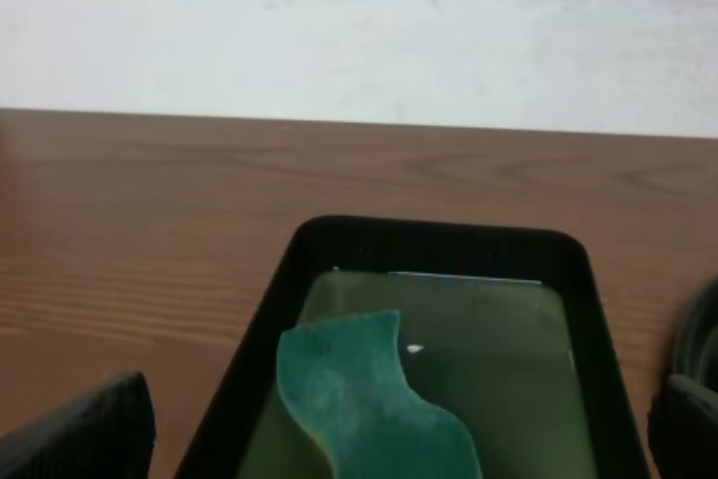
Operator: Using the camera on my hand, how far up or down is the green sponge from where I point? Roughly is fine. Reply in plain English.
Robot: Looks like 0.12 m down.
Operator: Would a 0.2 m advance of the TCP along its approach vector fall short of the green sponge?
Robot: No.
